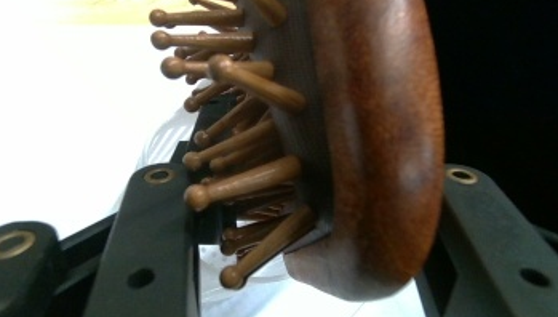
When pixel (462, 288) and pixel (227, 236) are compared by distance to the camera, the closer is pixel (462, 288).
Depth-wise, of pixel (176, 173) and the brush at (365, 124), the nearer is the brush at (365, 124).
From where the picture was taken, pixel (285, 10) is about 7.2 cm away.
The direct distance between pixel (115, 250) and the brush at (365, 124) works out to 4.8 cm.
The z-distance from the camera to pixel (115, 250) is 6.1 cm.
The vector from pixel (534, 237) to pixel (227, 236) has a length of 6.7 cm.
